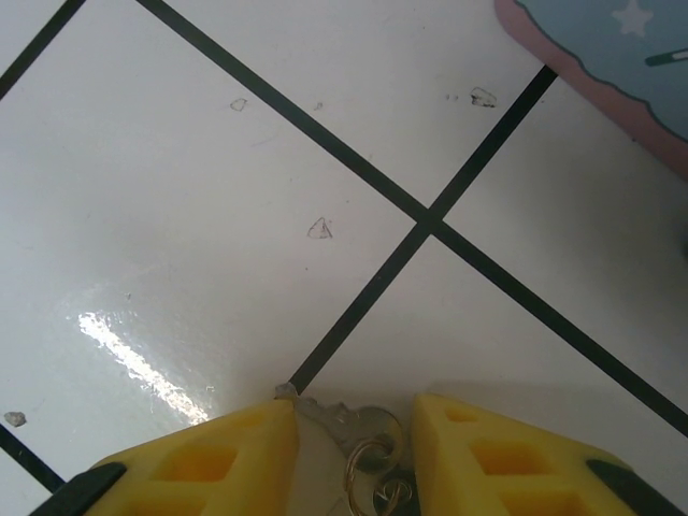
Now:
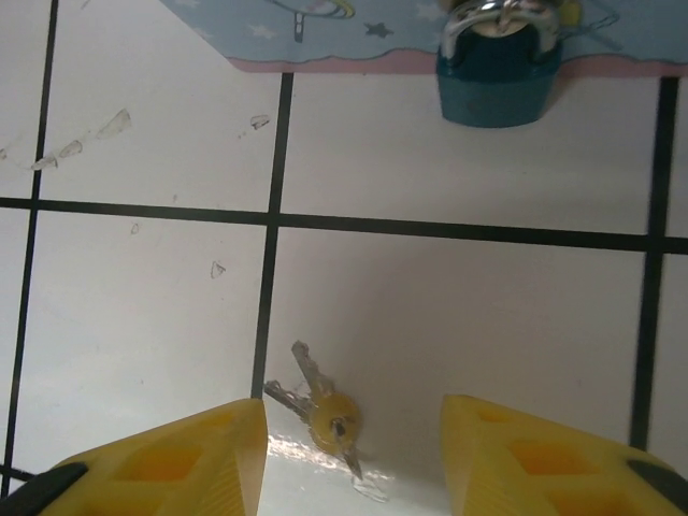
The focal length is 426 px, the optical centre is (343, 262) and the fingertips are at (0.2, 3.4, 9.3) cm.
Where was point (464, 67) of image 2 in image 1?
out of view
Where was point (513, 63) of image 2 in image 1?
out of view
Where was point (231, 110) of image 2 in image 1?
[458, 60]
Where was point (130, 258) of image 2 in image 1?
[208, 136]
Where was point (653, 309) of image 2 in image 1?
out of view
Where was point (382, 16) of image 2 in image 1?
out of view
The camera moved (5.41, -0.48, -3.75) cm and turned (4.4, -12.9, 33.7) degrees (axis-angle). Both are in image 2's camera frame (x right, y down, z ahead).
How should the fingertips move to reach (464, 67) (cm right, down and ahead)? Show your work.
Match in image 1: out of view, so can't triangulate
Estimated depth ≈ 8.8 cm
Right of the camera = (x − centre x) × depth ÷ focal length = (464 − 343) × 8.8 ÷ 426 = 2.5 cm
Down from the camera = (y − centre y) × depth ÷ focal length = (67 − 262) × 8.8 ÷ 426 = -4.0 cm
From the fingertips = (right, down, depth) − fingertips = (2.5, -4.0, 8.8) − (0.2, 3.4, 9.3) = (2.3, -7.4, -0.5) cm
Between the fingers? no
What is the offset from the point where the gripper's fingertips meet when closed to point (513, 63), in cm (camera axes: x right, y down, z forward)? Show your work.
Match in image 1: out of view, so can't triangulate
Estimated depth ≈ 8.4 cm
Right of the camera = (x − centre x) × depth ÷ focal length = (513 − 343) × 8.4 ÷ 426 = 3.4 cm
Down from the camera = (y − centre y) × depth ÷ focal length = (63 − 262) × 8.4 ÷ 426 = -3.9 cm
From the fingertips = (right, down, depth) − fingertips = (3.4, -3.9, 8.4) − (0.2, 3.4, 9.3) = (3.2, -7.3, -0.9) cm
Between the fingers? no
